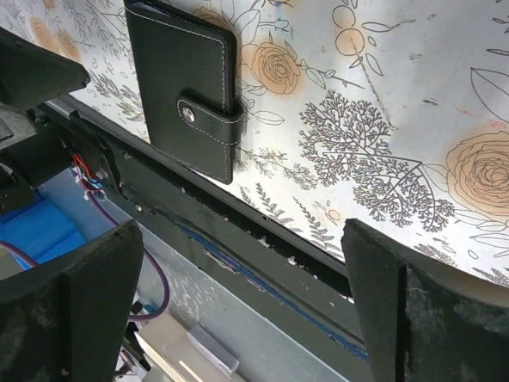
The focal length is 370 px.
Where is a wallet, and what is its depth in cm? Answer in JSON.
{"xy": [183, 48], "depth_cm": 19.3}
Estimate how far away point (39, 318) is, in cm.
7.6
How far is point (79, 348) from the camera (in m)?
0.09
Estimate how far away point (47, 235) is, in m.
0.70
